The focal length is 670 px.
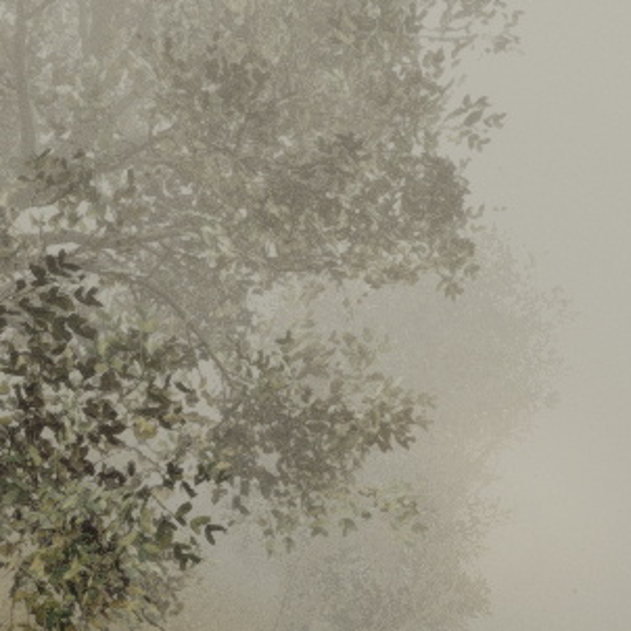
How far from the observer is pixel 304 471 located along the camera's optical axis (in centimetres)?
921

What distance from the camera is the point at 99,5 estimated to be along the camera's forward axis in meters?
11.9

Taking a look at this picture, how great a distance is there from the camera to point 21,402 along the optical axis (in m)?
5.43

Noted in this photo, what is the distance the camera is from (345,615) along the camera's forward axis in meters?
21.2

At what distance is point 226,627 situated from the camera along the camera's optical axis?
20.0 m

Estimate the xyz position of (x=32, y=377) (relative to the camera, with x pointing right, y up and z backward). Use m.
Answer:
(-2.63, -0.58, -5.88)

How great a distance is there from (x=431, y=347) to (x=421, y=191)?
18062mm

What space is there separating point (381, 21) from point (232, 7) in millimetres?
1760

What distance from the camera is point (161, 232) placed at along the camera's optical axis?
1056 centimetres

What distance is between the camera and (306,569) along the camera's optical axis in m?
24.9

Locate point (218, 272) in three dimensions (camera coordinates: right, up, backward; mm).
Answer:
(-1667, 646, -11098)

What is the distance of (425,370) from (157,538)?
20.9 m

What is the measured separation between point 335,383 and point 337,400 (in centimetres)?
32

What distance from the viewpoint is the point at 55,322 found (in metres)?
6.01
